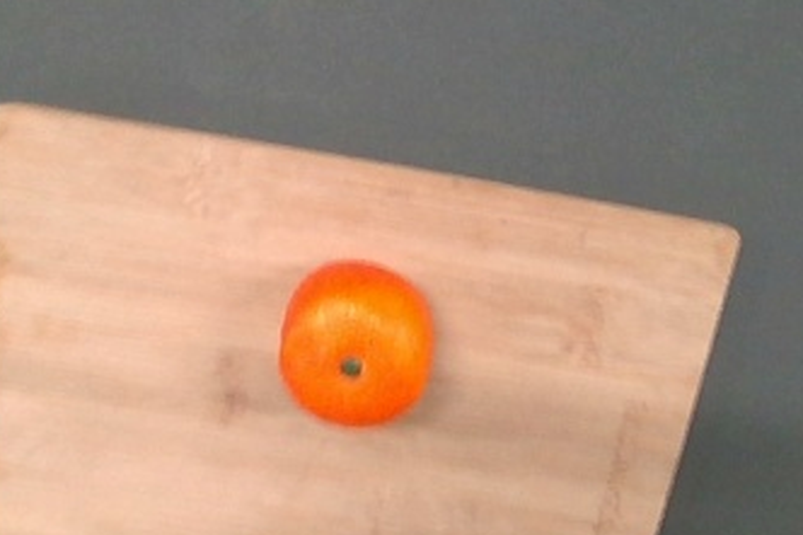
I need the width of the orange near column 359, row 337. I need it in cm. approx. 6.0cm
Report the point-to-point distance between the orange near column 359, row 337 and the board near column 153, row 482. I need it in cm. approx. 14.5cm
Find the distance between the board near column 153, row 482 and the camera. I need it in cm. approx. 45.2cm
